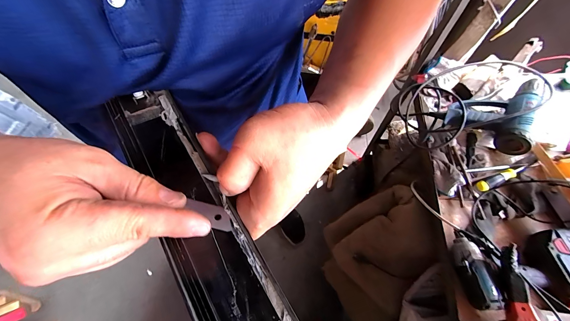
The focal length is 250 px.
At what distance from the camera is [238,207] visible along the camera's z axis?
0.195m

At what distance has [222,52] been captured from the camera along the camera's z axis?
0.625 ft

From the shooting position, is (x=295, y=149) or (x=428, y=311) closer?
(x=295, y=149)

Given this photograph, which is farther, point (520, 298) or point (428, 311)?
point (428, 311)

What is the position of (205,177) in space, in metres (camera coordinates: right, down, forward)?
(-0.067, 0.014, 0.208)

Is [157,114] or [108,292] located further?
[108,292]

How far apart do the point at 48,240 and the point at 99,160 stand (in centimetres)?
5.5

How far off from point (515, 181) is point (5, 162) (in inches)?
33.71

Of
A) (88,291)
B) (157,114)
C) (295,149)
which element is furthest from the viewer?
(88,291)

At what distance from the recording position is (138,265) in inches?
44.95

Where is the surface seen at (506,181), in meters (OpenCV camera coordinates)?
(0.530, 0.050, 0.592)

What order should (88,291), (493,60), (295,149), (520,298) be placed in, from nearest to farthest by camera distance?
1. (295,149)
2. (520,298)
3. (493,60)
4. (88,291)

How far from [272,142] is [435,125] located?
0.697 metres

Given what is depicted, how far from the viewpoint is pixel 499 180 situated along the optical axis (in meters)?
0.591

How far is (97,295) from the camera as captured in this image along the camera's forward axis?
40.26 inches

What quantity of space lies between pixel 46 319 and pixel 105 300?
26.6 centimetres

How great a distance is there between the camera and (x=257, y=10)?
17.0cm

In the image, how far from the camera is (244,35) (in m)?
0.182

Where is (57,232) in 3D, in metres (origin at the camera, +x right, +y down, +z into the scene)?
(-0.119, 0.037, 0.130)

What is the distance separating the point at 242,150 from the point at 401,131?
97.4 centimetres

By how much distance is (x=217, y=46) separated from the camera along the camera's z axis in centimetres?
18.3

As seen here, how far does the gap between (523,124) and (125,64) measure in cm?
75.1

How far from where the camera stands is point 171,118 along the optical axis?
8.80 inches
